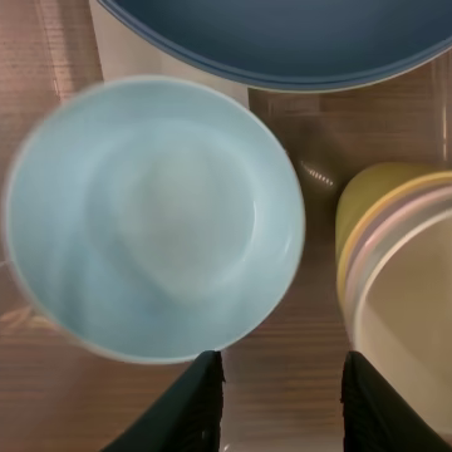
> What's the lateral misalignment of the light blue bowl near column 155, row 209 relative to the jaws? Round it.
I'd say 3 in left.
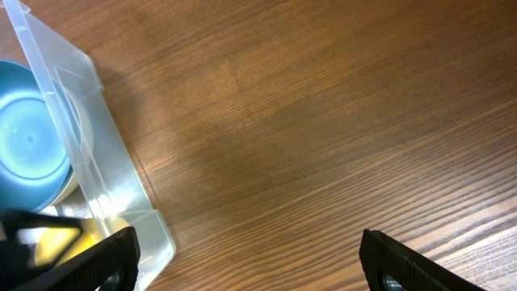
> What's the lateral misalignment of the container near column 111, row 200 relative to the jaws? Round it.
I'd say 6 in left.
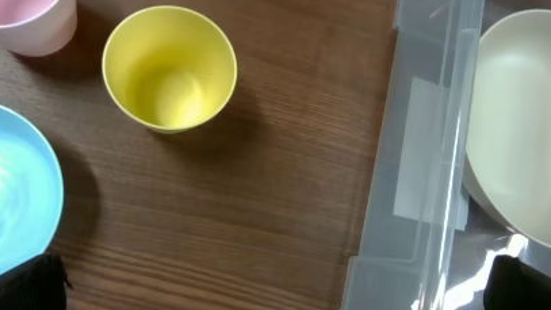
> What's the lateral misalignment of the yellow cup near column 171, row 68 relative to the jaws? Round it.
I'd say 3 in left.
